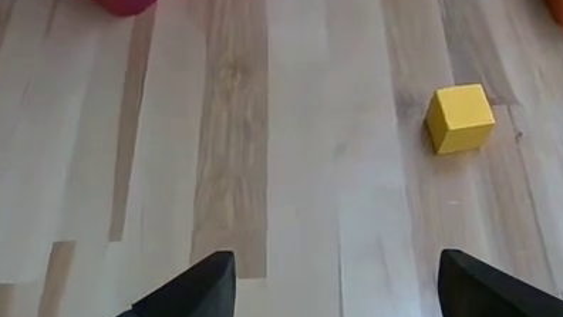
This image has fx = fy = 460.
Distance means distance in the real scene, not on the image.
Operator: How far is the spot at (x=114, y=140) away from the spot at (x=138, y=309)?
Robot: 26.3 cm
Operator: Give me the depth of the spot at (x=356, y=84).
Robot: 32.8 cm
Operator: I'm trying to figure out if the spot at (x=138, y=309) or the spot at (x=100, y=10) is closer to the camera. Which?
Robot: the spot at (x=138, y=309)
Operator: Looking at this photo, what's the depth of the spot at (x=114, y=140)?
Robot: 31.8 cm
